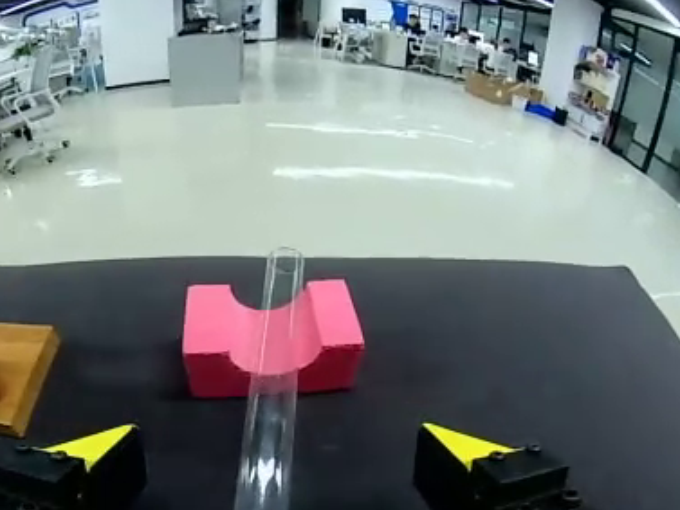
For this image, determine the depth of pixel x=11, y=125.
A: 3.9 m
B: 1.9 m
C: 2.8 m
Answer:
B
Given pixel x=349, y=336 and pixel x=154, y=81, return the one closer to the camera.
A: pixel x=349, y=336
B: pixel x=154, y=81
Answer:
A
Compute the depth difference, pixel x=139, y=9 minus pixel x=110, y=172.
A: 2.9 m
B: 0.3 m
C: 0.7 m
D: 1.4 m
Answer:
D
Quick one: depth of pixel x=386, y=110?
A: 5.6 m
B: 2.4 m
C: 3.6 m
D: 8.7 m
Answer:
C
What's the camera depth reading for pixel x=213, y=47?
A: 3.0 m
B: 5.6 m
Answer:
A
